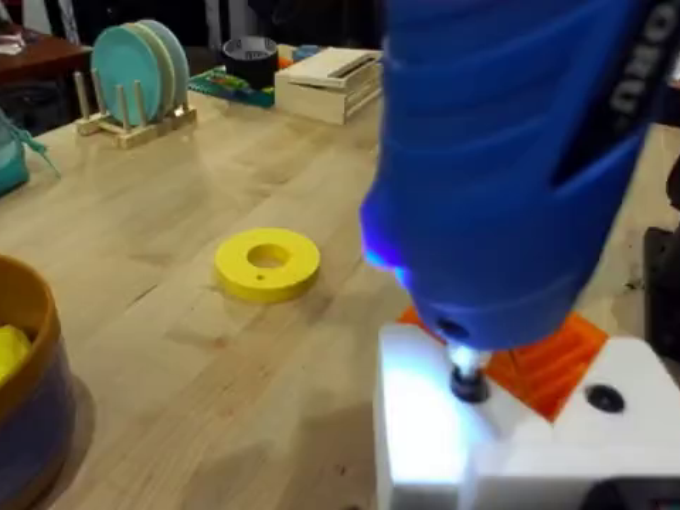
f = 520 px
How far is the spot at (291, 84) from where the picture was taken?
I'd estimate 74.7 centimetres.
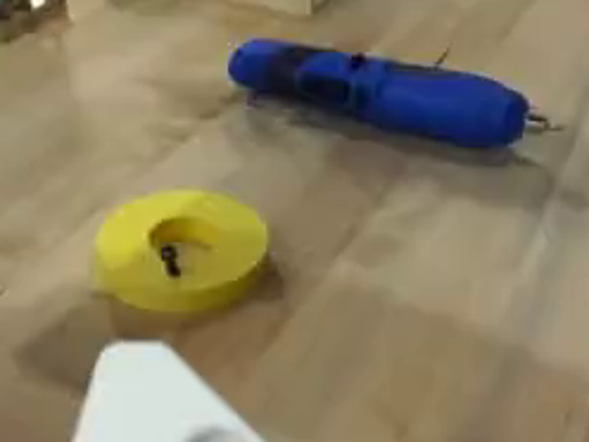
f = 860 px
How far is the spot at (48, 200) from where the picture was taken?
I'd estimate 50.3 centimetres.
